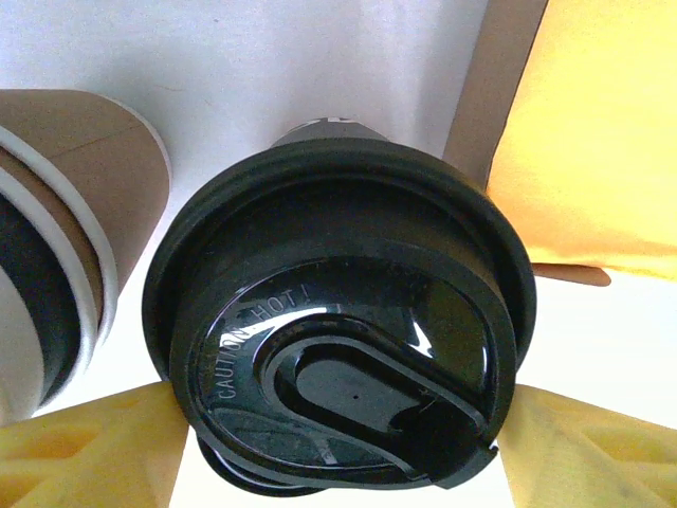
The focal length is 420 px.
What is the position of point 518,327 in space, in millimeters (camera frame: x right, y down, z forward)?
(38, 15, 87)

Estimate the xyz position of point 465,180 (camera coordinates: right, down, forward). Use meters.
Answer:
(0.024, -0.014, 0.077)

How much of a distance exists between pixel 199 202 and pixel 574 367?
25.9cm

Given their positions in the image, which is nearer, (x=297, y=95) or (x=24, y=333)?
(x=24, y=333)

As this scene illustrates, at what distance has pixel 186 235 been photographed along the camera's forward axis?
3.00 inches

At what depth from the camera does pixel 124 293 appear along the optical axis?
8.42 inches

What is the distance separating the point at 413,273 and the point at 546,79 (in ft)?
0.326

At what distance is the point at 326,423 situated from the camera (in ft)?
0.267

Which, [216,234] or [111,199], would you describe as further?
[111,199]

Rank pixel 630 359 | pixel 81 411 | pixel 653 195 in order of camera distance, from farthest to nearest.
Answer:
pixel 630 359
pixel 653 195
pixel 81 411

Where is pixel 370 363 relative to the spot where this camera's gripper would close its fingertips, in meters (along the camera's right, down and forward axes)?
(0.005, -0.013, -0.016)

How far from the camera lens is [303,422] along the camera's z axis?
0.081 meters

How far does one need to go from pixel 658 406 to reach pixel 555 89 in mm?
253

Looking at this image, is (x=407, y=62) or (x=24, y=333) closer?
(x=24, y=333)

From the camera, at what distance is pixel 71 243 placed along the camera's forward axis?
3.55 inches

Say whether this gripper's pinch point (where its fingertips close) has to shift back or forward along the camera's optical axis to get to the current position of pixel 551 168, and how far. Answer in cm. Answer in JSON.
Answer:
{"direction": "forward", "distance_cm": 5.2}

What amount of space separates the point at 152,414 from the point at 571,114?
150 millimetres

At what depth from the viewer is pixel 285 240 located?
6.6 cm

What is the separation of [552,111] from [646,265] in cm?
8.3

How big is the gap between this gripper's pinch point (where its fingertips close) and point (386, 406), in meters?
0.015

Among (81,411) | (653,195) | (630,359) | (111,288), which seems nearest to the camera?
(81,411)

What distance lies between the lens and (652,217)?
16.1 cm

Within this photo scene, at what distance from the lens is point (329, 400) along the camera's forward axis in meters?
0.081

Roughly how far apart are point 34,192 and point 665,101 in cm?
18.7

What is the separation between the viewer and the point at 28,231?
81 millimetres

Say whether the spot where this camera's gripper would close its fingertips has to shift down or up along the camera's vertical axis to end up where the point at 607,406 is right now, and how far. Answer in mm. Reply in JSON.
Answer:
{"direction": "down", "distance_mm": 67}

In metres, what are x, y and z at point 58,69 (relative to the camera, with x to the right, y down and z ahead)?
(-0.110, -0.073, 0.164)
